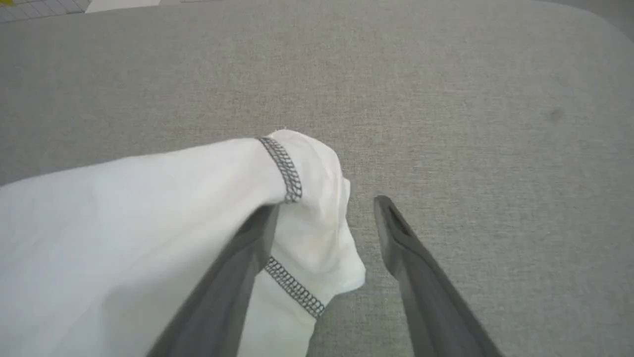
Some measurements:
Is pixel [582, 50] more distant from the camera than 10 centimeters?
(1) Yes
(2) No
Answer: 1
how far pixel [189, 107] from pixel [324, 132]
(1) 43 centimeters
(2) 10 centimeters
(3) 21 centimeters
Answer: 2
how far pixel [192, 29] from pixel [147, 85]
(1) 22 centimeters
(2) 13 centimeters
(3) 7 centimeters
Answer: 3
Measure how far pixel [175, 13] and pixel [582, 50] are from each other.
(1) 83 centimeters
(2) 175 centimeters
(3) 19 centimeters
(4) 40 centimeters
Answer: 4
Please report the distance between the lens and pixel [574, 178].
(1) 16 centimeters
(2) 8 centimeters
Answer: 1
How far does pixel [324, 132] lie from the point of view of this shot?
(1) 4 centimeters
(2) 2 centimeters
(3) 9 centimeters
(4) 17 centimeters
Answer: 4
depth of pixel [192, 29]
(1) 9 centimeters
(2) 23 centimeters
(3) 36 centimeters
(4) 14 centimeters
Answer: 2
